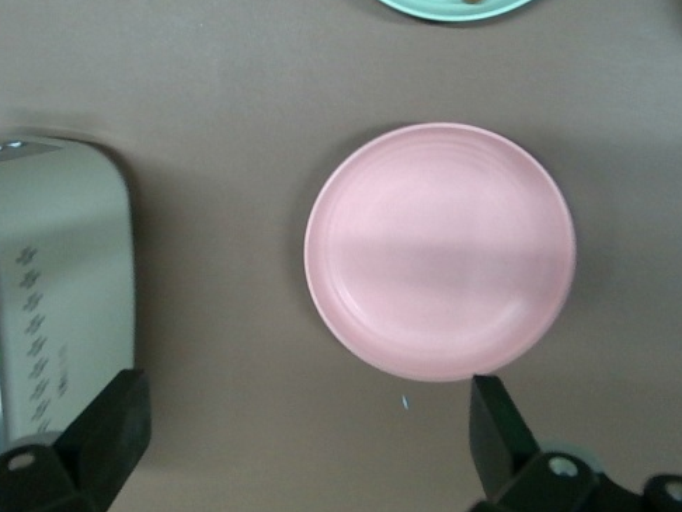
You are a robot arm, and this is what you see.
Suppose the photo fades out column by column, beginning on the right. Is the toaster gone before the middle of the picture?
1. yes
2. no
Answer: 2
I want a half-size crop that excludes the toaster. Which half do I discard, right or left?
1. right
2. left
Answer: 2
